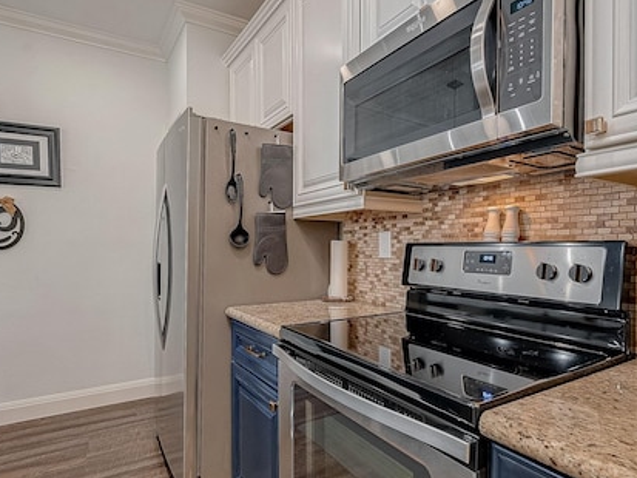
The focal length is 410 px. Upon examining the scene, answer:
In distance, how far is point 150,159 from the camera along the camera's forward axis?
320 cm

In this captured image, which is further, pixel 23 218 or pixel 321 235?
pixel 23 218

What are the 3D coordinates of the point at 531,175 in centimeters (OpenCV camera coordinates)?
(65, -19, 126)

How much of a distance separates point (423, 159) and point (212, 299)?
1.11m

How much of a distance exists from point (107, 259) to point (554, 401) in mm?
3042

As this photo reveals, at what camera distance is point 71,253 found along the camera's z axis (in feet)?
9.59

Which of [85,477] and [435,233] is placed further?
[85,477]

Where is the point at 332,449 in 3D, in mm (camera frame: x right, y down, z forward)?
(38, 567, 1096)

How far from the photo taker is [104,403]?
298cm

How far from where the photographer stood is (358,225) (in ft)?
6.73

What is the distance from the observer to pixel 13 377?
273 centimetres

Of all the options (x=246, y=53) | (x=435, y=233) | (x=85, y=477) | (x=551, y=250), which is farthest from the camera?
(x=246, y=53)

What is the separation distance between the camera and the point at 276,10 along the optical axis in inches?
83.6

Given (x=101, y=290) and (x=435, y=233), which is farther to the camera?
(x=101, y=290)

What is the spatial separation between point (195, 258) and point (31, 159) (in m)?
1.83

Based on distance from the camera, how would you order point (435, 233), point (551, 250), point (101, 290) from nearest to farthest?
1. point (551, 250)
2. point (435, 233)
3. point (101, 290)

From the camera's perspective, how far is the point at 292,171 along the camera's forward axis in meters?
2.00

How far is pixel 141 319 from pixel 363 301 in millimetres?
1960

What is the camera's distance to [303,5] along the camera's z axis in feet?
6.18

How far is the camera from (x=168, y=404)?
2032 millimetres

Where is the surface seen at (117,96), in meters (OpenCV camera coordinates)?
(-1.48, -1.05, 3.11)

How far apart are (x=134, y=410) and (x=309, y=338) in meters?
2.35

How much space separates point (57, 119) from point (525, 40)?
303cm
